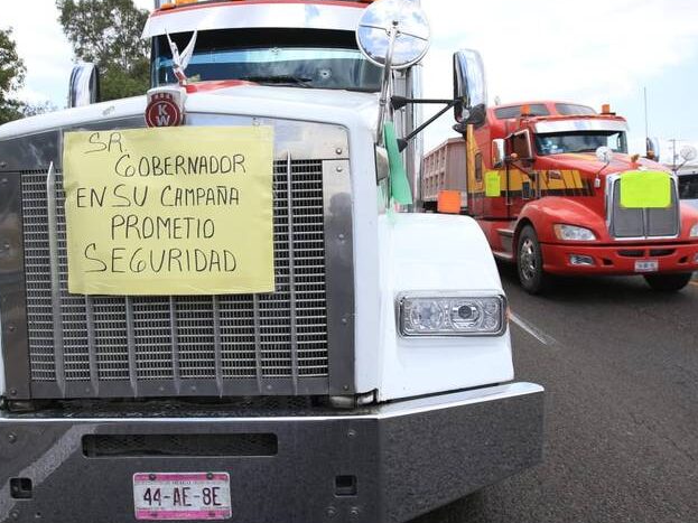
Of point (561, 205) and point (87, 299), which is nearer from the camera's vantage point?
point (87, 299)

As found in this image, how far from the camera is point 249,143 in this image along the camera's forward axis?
6.65 feet

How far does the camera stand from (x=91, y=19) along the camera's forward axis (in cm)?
3381

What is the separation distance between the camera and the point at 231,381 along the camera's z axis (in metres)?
2.11

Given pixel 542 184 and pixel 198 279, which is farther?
pixel 542 184

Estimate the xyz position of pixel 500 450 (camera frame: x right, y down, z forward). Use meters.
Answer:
(0.50, 0.63, 2.14)

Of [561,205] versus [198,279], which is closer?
[198,279]

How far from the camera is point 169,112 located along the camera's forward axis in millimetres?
2029

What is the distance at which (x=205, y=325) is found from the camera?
2.10m

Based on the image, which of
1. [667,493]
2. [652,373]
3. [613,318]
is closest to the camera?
[667,493]

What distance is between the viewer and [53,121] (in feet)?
6.90

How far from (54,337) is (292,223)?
2.89 ft

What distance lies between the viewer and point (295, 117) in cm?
204

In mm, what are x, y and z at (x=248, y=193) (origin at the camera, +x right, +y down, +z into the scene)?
(-321, -218, 2039)

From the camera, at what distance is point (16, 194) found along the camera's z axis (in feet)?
6.94

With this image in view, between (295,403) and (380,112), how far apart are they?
1.23 m

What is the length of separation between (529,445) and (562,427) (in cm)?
178

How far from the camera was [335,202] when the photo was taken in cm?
204

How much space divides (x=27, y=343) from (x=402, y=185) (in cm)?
168

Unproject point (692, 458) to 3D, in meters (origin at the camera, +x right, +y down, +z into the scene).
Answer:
(1.79, 1.03, 3.34)

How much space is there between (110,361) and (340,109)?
1120 mm

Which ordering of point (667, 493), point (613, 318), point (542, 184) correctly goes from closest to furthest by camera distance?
point (667, 493)
point (613, 318)
point (542, 184)

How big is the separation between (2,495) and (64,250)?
2.57 ft
